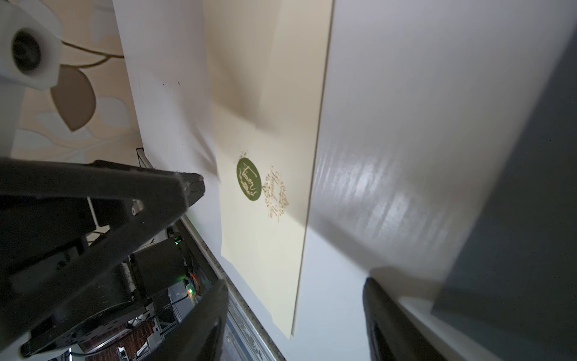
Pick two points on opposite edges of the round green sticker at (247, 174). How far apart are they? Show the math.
Actual size ≈ 3.1 cm
Edges: (242, 158), (256, 200)
Size in the image = √((256 − 242)² + (200 − 158)²) = 44 px
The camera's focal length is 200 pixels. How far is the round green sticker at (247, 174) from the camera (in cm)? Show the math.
Depth = focal length × actual size / size in the image = 200 × 3.1 / 44 = 14.1 cm
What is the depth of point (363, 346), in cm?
10.9
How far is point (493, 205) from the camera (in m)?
0.059
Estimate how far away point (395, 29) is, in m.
0.065
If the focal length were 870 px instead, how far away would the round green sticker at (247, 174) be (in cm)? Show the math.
Depth = focal length × actual size / size in the image = 870 × 3.1 / 44 = 61.3 cm
